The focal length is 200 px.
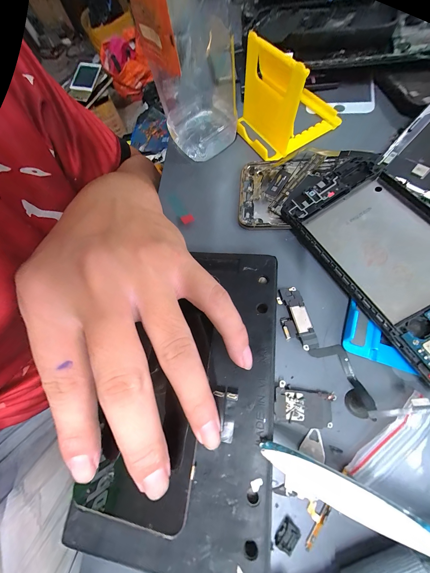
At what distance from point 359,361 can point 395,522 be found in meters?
0.07

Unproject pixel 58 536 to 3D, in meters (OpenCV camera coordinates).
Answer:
(-0.215, 0.344, 0.280)

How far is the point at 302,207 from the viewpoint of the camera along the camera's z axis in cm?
15.8

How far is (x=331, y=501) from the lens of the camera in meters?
0.10

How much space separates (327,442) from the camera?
0.396 feet

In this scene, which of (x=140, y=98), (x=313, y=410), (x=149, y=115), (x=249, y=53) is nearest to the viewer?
(x=313, y=410)

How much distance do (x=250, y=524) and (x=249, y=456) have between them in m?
0.03

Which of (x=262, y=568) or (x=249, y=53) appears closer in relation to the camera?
(x=262, y=568)

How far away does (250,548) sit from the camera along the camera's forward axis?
99 mm

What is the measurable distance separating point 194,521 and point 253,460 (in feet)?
0.14

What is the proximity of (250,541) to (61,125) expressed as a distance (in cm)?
35.6

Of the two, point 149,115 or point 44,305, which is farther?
point 149,115

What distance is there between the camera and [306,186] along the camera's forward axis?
16.2 cm

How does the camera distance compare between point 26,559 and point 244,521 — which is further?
point 26,559

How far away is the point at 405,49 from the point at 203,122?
18.4cm

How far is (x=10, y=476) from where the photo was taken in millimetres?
312

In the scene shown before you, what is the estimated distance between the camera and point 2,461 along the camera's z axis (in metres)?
0.32

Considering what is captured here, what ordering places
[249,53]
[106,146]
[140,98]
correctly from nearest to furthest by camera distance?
[249,53] < [106,146] < [140,98]

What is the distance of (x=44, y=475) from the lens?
309mm

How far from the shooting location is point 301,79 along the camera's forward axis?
0.15m

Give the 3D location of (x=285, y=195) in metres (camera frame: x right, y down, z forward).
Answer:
(0.059, -0.076, 0.170)

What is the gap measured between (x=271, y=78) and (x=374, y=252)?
165 mm

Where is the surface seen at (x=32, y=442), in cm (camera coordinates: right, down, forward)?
(-29.2, 25.0, 32.6)
